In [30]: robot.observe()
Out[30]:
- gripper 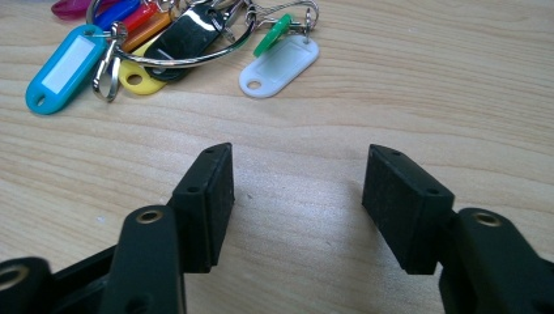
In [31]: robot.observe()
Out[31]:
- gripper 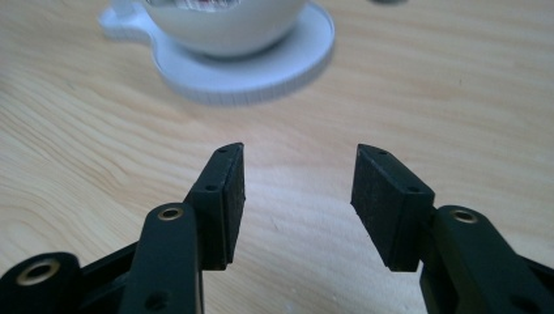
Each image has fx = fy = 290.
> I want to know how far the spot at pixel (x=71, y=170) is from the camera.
Estimated at 199 mm.
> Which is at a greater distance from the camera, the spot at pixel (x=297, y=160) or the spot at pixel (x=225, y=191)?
The spot at pixel (x=297, y=160).
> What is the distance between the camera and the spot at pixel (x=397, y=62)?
Looks like 243 mm.
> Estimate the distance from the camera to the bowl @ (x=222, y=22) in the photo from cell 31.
Depth: 187 mm.
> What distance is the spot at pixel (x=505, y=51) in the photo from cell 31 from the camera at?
That's 241 mm.
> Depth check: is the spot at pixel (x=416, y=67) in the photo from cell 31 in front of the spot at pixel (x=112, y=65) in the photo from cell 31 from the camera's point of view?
Yep
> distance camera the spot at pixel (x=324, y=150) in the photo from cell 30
Estimated at 121 mm.
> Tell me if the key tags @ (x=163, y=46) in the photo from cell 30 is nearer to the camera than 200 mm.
Yep
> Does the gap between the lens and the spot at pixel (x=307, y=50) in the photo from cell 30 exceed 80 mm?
Yep
